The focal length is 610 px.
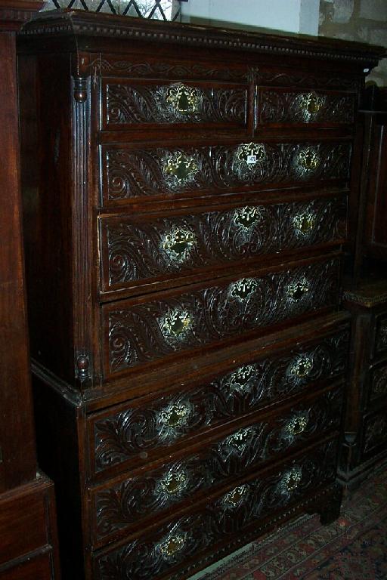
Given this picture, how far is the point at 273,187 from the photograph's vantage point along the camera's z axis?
1.79 m

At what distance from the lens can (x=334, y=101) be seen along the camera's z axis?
6.24 feet

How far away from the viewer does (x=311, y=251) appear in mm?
1975

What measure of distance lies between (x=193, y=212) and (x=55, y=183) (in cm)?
37

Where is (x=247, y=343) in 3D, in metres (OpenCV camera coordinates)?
(0.16, 0.16, 1.87)

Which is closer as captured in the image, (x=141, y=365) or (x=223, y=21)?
(x=141, y=365)

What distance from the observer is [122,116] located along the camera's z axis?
1395 millimetres

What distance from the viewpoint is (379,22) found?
2852mm

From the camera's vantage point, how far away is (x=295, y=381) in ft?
6.66

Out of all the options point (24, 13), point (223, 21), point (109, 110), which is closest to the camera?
point (24, 13)

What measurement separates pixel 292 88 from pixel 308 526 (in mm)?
1620

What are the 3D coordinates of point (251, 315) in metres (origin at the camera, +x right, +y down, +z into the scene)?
(0.17, 0.08, 1.85)

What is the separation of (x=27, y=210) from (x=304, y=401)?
1113mm

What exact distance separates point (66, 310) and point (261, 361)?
0.68 meters

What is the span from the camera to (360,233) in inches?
89.7

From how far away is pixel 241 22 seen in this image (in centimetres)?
242

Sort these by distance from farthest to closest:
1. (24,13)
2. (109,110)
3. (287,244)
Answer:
(287,244)
(109,110)
(24,13)

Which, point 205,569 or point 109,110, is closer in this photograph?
point 109,110

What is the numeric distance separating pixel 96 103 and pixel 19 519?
0.95 metres

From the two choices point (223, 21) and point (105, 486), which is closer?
point (105, 486)

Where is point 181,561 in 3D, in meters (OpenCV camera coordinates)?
(-0.04, 0.82, 1.85)

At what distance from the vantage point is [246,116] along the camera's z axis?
1.66 m

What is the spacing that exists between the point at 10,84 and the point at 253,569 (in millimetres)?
1760
